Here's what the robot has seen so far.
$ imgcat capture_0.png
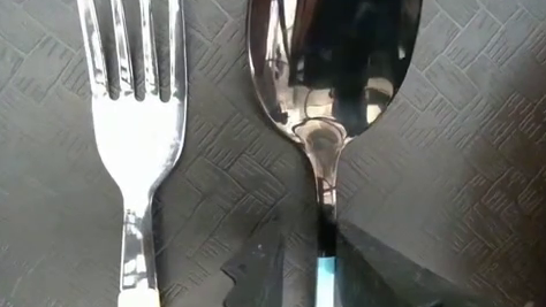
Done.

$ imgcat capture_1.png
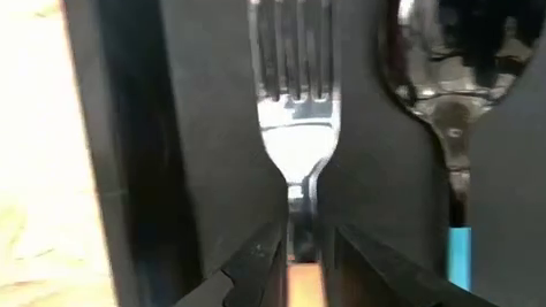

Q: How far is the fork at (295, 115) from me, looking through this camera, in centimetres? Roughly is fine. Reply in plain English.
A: Roughly 11 centimeters.
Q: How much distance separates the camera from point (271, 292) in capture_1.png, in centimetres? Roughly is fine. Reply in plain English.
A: Maybe 8 centimeters.
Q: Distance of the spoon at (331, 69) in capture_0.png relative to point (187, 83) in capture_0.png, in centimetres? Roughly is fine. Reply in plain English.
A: Roughly 4 centimeters.
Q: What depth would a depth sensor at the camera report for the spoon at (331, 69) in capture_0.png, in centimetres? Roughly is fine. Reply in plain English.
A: Roughly 9 centimeters from the viewpoint.
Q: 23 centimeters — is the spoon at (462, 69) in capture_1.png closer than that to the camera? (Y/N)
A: Y
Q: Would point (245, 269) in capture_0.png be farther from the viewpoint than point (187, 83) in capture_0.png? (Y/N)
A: N
